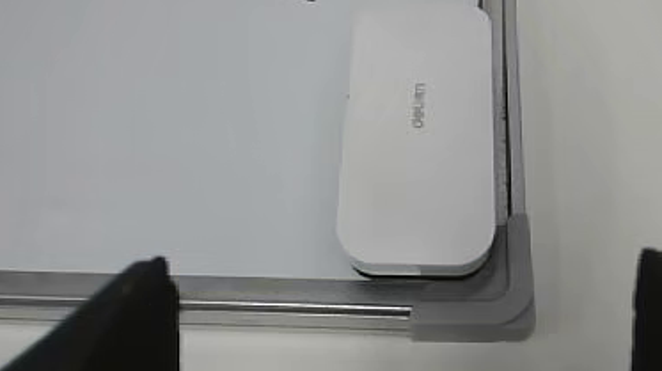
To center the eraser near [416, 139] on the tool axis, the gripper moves 1 centimeter right and 8 centimeters down.
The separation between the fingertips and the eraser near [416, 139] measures 23 centimeters.
